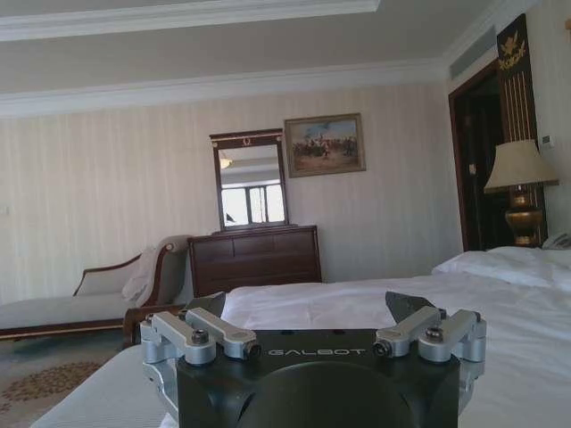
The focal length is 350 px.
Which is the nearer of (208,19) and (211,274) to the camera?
(208,19)

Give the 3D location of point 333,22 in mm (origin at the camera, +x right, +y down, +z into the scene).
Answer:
(374, -1596, 2841)

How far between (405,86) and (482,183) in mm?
1273

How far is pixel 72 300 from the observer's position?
313.4 centimetres

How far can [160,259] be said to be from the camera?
2.874 meters

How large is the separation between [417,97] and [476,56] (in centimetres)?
68.4

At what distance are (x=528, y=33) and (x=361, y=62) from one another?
1515 millimetres

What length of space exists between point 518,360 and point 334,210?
9.891ft

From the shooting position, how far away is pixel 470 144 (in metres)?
3.534

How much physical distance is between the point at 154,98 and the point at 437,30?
2.805 metres

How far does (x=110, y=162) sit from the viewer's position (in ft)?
11.838

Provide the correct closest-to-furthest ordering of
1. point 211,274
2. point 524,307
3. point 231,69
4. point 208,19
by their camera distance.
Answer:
point 524,307 < point 208,19 < point 211,274 < point 231,69

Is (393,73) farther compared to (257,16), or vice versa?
(393,73)

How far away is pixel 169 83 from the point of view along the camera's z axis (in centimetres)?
360.4

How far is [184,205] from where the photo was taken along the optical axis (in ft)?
11.896

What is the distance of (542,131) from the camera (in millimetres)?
2467

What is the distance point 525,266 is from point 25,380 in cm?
311.5

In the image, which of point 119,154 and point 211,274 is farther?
point 119,154

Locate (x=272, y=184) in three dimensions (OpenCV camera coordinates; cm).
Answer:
(-15.0, -35.9, 362.0)

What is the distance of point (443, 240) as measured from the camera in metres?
3.703

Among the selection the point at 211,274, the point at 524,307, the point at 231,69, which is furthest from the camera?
the point at 231,69

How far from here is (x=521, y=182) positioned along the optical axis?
2272 millimetres

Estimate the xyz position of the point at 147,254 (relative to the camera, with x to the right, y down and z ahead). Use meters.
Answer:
(-1.328, 0.338, 3.346)
